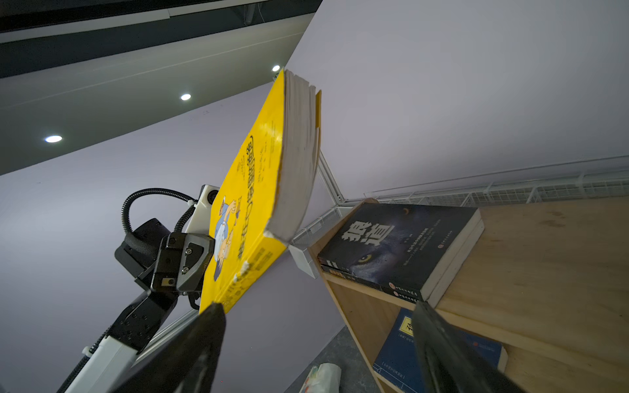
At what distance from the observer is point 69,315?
573 millimetres

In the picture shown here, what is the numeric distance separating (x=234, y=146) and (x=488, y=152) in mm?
740

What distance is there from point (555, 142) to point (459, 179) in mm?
169

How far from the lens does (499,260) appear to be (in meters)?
0.238

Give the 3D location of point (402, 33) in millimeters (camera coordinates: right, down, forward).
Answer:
(178, -306, 461)

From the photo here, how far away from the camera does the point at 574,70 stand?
303mm

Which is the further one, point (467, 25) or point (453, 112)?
point (453, 112)

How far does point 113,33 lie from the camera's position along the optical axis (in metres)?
1.830

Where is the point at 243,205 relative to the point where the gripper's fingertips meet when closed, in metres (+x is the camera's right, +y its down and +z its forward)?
(-0.055, -0.039, 0.072)

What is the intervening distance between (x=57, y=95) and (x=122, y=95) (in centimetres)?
44.5

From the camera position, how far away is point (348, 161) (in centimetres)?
80.5

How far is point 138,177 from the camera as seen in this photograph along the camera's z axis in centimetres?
66.7

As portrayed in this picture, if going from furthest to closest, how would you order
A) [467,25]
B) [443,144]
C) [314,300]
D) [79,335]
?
[314,300], [79,335], [443,144], [467,25]

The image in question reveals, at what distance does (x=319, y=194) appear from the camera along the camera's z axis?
3.096ft

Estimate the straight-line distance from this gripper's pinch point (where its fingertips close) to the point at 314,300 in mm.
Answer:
845

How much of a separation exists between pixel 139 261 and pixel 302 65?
70.3cm

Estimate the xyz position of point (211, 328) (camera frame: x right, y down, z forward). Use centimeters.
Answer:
(-4.0, 5.0, 8.4)

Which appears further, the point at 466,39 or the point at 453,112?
the point at 453,112

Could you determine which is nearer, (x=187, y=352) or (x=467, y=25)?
(x=187, y=352)

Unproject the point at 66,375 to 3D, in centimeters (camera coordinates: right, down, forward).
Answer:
(-63.9, 44.2, 56.0)

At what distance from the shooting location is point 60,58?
171.5 centimetres

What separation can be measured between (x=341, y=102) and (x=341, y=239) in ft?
1.490

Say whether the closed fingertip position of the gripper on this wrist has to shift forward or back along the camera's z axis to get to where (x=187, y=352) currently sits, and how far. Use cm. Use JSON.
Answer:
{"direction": "back", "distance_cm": 2.5}

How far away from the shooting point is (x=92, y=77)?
1.887 m

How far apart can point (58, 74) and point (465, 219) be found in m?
2.790

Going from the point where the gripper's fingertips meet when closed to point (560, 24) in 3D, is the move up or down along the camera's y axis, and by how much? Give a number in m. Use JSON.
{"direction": "up", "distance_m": 0.259}

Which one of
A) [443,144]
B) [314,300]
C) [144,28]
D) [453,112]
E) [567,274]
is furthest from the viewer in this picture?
[144,28]
